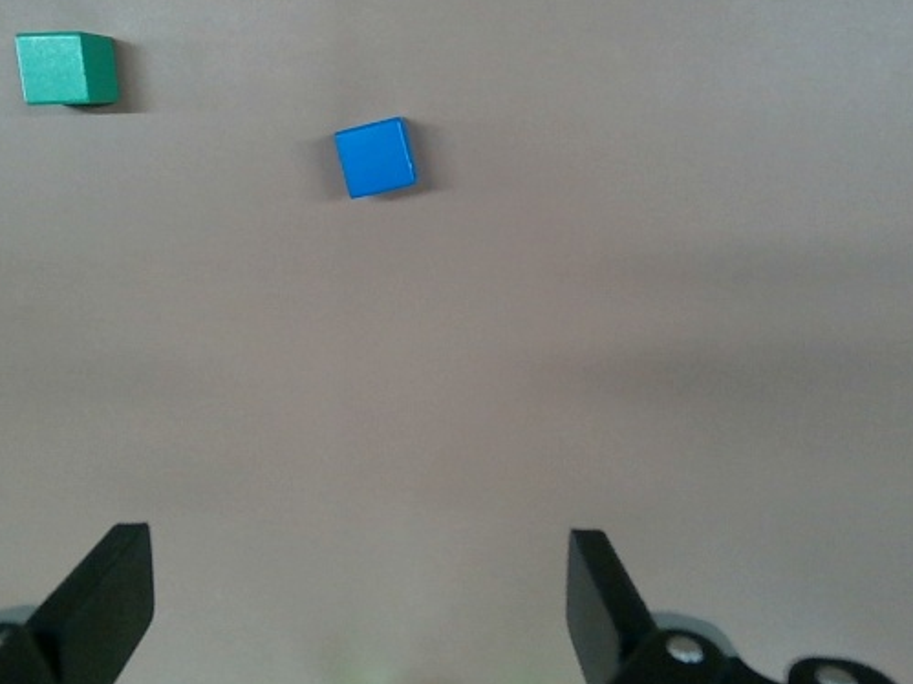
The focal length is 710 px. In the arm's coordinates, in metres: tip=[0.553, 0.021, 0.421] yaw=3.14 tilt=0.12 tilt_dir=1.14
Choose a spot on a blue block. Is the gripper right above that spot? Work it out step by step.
Blue block: pixel (375, 150)
Going straight down, the gripper lands at: (422, 241)
Error right in the image: about -0.031 m
Error up in the image: about 0.075 m
Image right, in the arm's axes = (cos(yaw), sin(yaw)) = (cos(3.14), sin(3.14)) = (-1.000, 0.002)
Image up, in the arm's axes = (-sin(yaw), cos(yaw)) = (-0.002, -1.000)
Move = error right * image right + error up * image up = -0.031 * (-1.000, 0.002) + 0.075 * (-0.002, -1.000) = (0.031, -0.075) m
New position = tip + move = (0.553, 0.021) + (0.031, -0.075) = (0.584, -0.054) m
Length of the move = sqrt(0.031^2 + (-0.075)^2) = 0.081 m
Lined up (within 0.02 m)? 0.081 >= 0.02, so no
